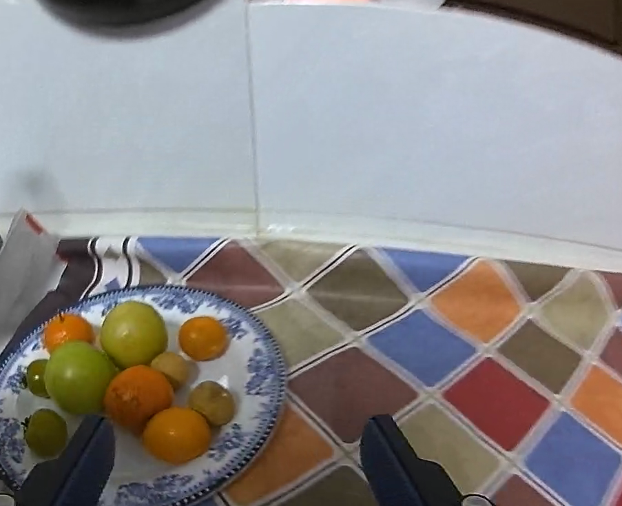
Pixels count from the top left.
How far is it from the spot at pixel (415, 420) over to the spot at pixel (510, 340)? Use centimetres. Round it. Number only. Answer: 13
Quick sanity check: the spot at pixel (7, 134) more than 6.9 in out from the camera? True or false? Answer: True
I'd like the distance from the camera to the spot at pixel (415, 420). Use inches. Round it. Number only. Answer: 10
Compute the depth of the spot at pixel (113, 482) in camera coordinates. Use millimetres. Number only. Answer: 195
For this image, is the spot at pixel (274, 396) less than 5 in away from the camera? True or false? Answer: False
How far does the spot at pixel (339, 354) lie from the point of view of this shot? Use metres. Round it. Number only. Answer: 0.31
